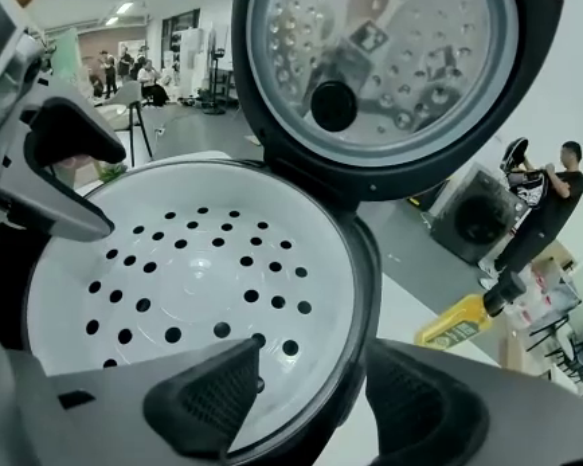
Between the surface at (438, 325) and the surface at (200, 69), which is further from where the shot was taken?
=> The surface at (200, 69)
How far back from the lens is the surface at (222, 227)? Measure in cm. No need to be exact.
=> 16 centimeters
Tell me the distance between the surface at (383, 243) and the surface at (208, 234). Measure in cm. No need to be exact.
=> 173 centimeters
